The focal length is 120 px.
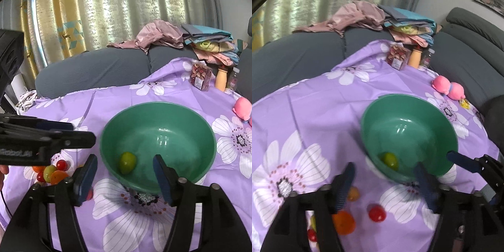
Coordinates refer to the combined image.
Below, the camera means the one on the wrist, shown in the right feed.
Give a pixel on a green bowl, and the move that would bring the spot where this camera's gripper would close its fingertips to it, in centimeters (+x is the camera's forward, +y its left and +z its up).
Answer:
(412, 123), offset (18.5, -8.4, 4.9)

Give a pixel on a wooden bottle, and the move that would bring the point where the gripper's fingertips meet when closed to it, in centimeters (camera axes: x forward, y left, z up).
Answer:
(415, 57), offset (46.3, -20.2, 45.0)

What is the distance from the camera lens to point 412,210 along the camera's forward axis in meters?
0.160

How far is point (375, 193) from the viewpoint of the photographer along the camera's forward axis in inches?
7.46

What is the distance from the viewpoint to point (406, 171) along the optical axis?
9.30 inches

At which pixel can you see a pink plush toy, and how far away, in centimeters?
[448, 87], 47.2 centimeters

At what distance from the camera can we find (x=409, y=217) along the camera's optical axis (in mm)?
158

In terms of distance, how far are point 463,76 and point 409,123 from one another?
534 millimetres

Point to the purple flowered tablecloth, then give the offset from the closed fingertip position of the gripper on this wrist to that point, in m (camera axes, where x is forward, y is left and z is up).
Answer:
[309,115], offset (0.160, 0.195, 0.072)

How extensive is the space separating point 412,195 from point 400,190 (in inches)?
0.93

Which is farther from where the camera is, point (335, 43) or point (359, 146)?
point (335, 43)

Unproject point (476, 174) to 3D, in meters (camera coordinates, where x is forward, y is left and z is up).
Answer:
(0.252, -0.299, -0.144)

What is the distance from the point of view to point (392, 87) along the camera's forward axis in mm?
417

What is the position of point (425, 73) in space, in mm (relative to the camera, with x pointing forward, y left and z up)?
(616, -276, 316)

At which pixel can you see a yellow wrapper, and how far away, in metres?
(464, 103), 0.512 metres

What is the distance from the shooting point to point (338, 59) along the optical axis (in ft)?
1.536

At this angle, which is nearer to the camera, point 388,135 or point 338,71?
point 388,135

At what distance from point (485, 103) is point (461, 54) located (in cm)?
32.8

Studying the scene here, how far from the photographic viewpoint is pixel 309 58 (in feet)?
1.253

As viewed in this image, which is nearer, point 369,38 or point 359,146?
point 359,146

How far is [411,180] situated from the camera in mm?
163

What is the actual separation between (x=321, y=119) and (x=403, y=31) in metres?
0.567
